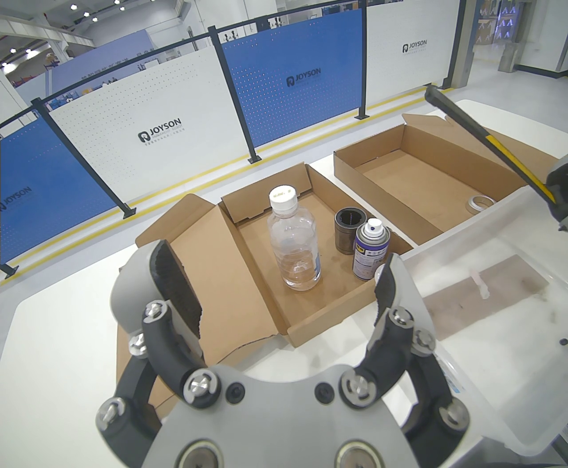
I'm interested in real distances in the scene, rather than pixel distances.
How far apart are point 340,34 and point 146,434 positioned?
2.914 m

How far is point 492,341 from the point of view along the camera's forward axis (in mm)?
253

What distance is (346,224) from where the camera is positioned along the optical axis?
0.337 meters

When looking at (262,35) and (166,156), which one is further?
(166,156)

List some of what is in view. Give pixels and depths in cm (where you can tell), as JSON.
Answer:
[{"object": "black cylinder", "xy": [350, 231]}, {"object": "clear bottle", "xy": [294, 248]}, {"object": "purple spray can", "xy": [370, 252], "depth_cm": 28.7}]

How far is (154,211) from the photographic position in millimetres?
2192

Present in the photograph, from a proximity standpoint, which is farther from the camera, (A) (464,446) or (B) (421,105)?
(B) (421,105)

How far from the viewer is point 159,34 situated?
2.111m

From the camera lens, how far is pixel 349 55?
2.115 m

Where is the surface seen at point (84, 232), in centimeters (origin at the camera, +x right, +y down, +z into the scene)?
(-210.4, -11.5, 217.8)

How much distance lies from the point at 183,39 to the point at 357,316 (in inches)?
98.52

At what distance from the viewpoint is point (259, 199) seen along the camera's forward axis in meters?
0.475

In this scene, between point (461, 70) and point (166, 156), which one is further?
point (461, 70)

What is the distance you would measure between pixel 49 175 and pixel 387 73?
3.697 meters

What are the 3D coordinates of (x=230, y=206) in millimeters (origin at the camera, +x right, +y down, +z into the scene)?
(-107, -80, 461)

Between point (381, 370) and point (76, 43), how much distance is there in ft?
12.479

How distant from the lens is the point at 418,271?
0.297 meters

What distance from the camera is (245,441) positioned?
0.163 ft
